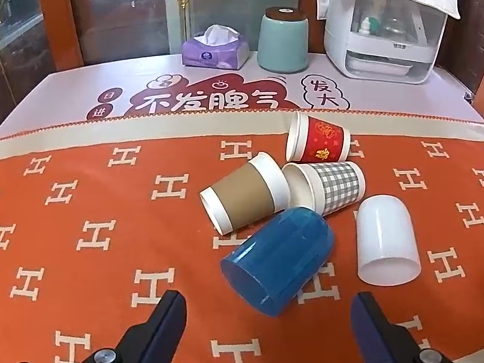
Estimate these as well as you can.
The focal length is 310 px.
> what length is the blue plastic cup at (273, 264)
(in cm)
about 11.5 centimeters
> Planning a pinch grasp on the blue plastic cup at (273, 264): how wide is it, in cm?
about 6.9 centimeters
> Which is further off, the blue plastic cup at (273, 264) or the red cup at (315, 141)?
the red cup
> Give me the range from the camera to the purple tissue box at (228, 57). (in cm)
about 63.0 centimeters
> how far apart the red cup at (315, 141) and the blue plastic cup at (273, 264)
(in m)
about 0.201 meters
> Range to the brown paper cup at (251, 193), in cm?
about 33.3 centimeters
